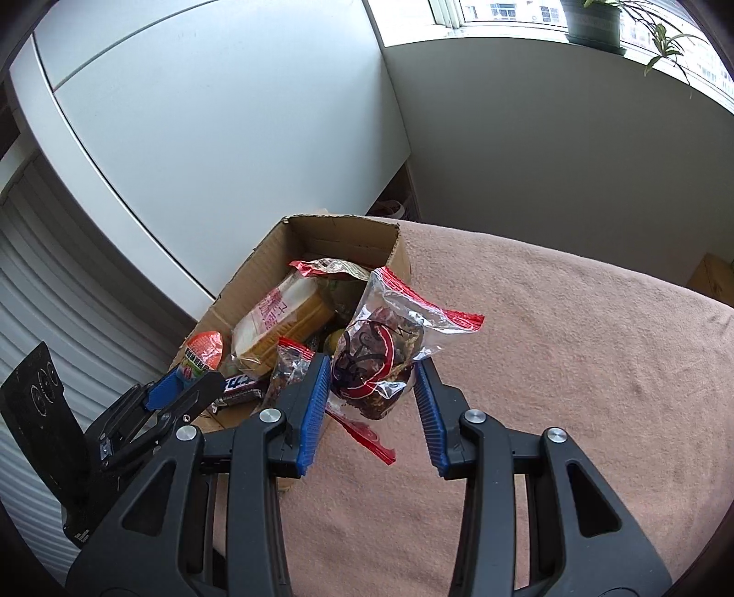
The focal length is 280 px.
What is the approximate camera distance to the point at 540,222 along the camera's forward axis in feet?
2.213

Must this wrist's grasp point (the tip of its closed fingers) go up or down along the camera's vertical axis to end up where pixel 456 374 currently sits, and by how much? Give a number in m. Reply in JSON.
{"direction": "down", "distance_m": 0.034}

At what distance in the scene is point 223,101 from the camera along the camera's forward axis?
27.3 centimetres

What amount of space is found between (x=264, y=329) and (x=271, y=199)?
0.240 m

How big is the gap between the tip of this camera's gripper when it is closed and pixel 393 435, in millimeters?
114

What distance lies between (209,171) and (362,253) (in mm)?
224

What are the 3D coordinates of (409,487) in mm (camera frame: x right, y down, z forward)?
(32, 151, 176)

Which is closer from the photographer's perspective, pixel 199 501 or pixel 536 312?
pixel 199 501

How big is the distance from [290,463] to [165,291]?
1.010ft

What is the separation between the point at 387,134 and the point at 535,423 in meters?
0.651

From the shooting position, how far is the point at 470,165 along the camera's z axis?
66.2cm

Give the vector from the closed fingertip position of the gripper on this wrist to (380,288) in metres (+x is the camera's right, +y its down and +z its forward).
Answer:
(0.004, -0.037, -0.003)

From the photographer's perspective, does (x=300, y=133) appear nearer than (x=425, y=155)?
Yes

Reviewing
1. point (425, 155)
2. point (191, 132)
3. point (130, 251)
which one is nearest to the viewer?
point (130, 251)

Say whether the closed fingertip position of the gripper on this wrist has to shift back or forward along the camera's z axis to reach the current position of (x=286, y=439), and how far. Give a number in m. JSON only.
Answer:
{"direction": "back", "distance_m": 0.059}

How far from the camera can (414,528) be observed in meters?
0.154

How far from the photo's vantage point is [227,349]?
0.980ft

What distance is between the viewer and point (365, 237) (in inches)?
11.73

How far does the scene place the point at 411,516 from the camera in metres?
0.161

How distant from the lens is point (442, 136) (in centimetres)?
63.6

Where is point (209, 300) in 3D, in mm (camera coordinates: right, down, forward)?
(-211, 13, 334)

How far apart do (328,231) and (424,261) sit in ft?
0.376

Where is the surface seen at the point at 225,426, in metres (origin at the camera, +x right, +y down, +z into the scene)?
(-0.150, 0.144, 0.245)

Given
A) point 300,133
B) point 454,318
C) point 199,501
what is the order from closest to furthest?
point 199,501 → point 454,318 → point 300,133

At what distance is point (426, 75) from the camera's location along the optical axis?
0.513m

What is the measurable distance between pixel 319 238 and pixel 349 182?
0.257 m

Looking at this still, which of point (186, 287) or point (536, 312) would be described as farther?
point (186, 287)
